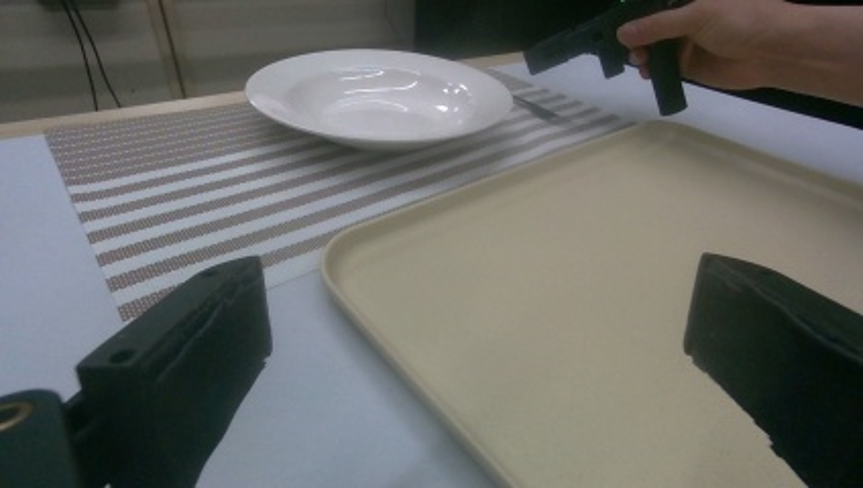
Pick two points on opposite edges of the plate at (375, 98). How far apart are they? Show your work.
Physical size ≈ 20.4 cm
Edges: (249, 99), (511, 99)
Apparent size = 511 - 249 = 262 px
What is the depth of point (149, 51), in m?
1.238
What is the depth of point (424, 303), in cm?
21.2
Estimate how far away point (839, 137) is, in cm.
45.4
